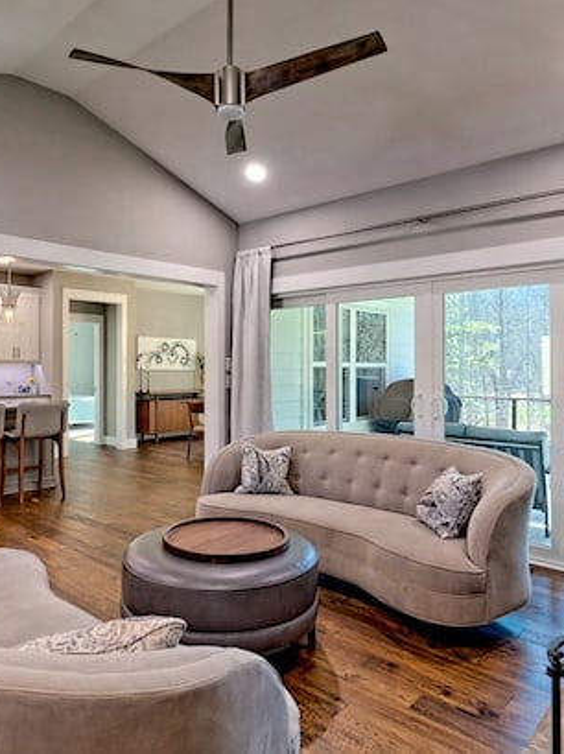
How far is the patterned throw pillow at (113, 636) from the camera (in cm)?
123.6
